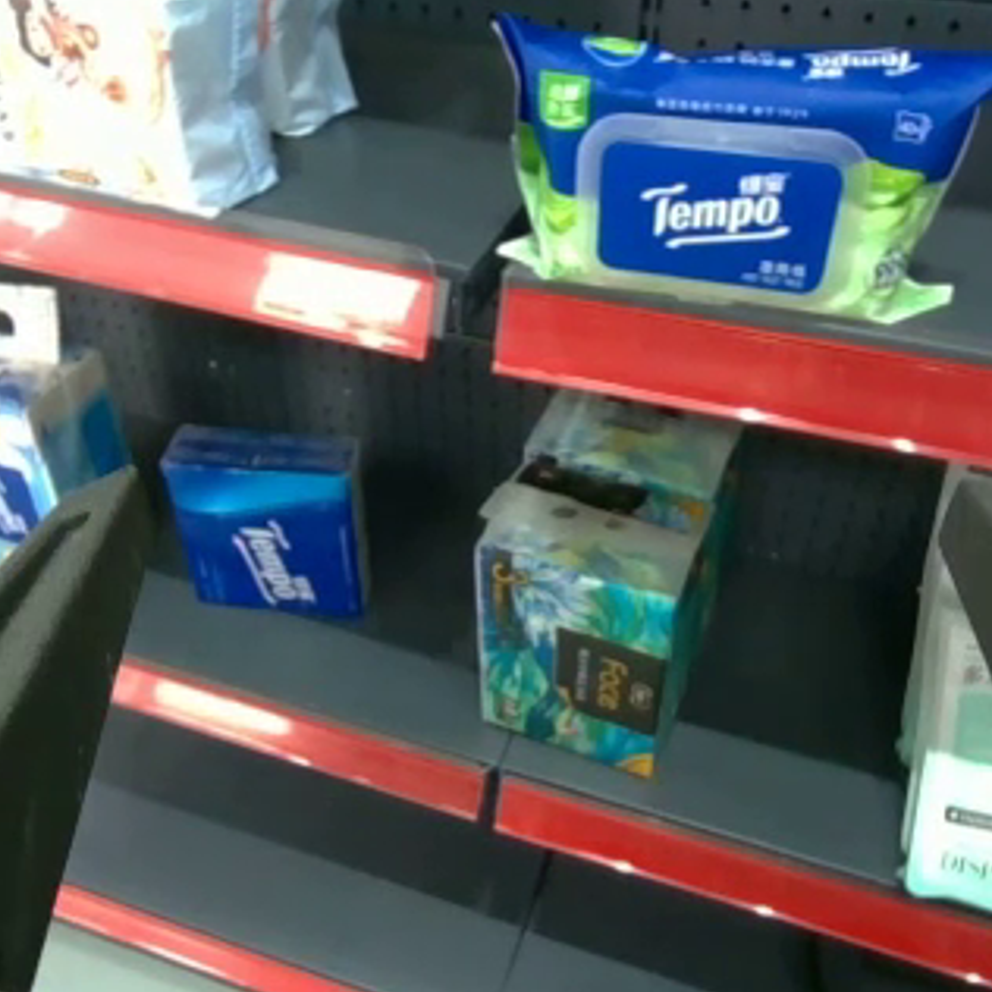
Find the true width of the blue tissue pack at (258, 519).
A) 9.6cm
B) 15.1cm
B)
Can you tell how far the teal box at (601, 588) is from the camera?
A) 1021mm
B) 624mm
B)
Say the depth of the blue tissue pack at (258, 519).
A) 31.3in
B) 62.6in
A)
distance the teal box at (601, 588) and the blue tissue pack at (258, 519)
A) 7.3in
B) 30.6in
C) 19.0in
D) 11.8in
D)
